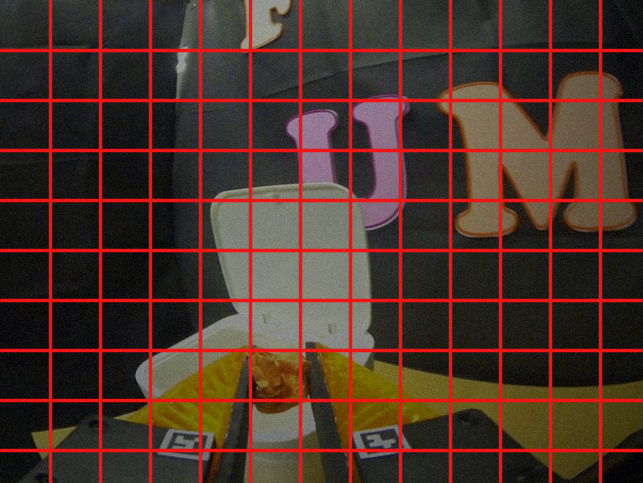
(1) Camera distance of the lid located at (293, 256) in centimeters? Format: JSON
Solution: {"result_cm": 36.5}
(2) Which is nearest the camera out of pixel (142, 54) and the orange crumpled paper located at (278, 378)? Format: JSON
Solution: {"result": "orange crumpled paper located at (278, 378)"}
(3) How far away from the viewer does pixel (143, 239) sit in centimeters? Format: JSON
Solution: {"result_cm": 101.2}
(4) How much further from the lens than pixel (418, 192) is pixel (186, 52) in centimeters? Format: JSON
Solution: {"result_cm": 28.5}
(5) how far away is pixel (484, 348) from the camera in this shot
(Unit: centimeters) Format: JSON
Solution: {"result_cm": 57.9}
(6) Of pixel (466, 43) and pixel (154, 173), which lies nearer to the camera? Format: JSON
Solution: {"result": "pixel (466, 43)"}
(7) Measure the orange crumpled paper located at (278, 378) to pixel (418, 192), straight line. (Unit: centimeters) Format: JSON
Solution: {"result_cm": 55.6}
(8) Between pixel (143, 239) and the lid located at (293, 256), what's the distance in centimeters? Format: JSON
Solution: {"result_cm": 87.4}
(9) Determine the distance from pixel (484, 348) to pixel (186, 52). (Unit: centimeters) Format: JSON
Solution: {"result_cm": 132.4}
